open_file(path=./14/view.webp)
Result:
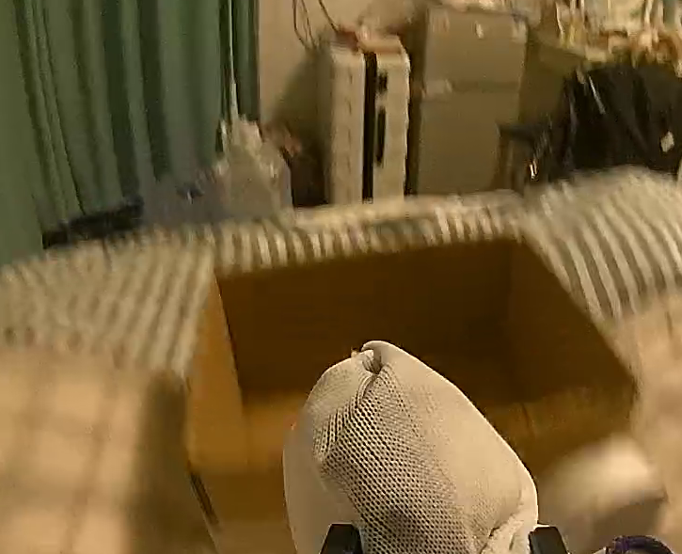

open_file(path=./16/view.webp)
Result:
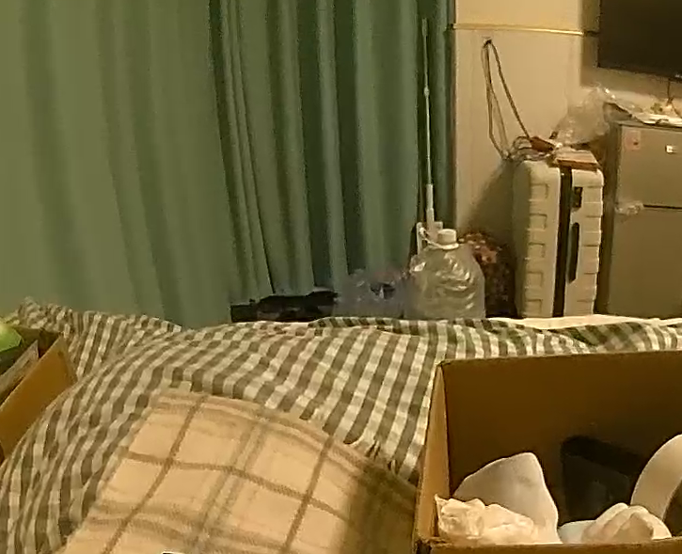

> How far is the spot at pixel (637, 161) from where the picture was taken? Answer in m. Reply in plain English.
Its depth is about 1.807 m.
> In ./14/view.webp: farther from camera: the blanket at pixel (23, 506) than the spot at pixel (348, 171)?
Nope.
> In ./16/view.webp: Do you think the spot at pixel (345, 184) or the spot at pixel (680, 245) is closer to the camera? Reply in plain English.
The spot at pixel (680, 245) sits closer.
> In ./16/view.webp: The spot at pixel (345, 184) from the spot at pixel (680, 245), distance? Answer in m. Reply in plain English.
I'd say 1.339 m.
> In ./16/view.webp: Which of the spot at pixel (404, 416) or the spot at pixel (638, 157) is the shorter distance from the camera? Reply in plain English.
The spot at pixel (404, 416).
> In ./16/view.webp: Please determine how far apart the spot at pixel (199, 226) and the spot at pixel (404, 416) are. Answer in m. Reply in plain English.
~1.689 m
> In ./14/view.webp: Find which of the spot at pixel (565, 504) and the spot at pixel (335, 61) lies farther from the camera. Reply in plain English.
The spot at pixel (335, 61) is further.
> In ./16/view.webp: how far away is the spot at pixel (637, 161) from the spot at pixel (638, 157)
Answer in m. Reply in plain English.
It's about 0.014 m.
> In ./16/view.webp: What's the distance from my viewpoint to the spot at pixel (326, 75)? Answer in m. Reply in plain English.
I'd estimate 2.233 m.
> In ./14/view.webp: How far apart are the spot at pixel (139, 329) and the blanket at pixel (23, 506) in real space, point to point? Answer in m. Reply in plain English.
Just about 0.182 m.
